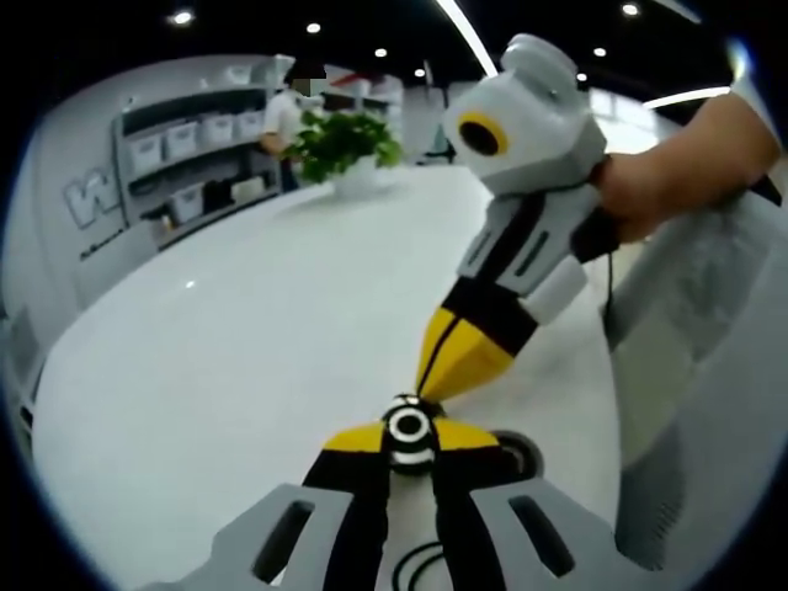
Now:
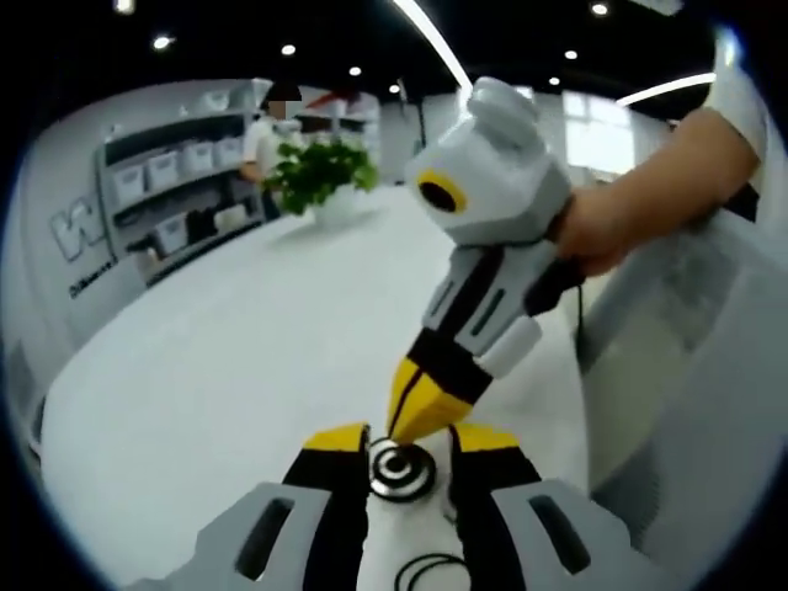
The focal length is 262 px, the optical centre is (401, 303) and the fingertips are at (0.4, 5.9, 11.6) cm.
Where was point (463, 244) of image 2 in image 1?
[501, 193]
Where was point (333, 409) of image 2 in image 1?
[352, 382]
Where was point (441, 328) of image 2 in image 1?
[480, 274]
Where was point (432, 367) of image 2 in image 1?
[471, 314]
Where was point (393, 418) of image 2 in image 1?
[423, 374]
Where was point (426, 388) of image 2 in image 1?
[465, 335]
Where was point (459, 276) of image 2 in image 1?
[498, 225]
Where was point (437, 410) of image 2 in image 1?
[476, 360]
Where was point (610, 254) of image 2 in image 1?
[643, 220]
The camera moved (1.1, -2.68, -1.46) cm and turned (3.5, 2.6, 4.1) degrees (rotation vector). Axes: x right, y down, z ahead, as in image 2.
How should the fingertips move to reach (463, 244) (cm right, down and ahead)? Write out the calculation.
In image 1: (501, 193)
Lens distortion: too large to triangulate
Depth ≈ 17.0 cm
Right of the camera ≈ 4.1 cm
Down from the camera ≈ -4.0 cm
From the fingertips = (right, down, depth) - fingertips = (4.1, -4.0, 17.0) - (0.4, 5.9, 11.6) = (3.7, -9.9, 5.4) cm
Between the fingers? no
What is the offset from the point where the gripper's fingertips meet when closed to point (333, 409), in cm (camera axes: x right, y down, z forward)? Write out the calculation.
In image 1: (352, 382)
Lens distortion: too large to triangulate
Depth ≈ 20.4 cm
Right of the camera ≈ -5.8 cm
Down from the camera ≈ 9.0 cm
From the fingertips = (right, down, depth) - fingertips = (-5.8, 9.0, 20.4) - (0.4, 5.9, 11.6) = (-6.2, 3.1, 8.8) cm
Between the fingers? no
